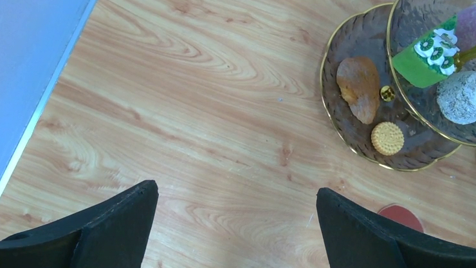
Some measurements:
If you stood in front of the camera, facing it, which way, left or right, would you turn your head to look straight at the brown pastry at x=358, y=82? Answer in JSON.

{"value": "left"}

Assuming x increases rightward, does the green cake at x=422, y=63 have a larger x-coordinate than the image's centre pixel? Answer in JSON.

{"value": "yes"}

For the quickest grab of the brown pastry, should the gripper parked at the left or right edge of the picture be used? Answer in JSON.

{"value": "right"}

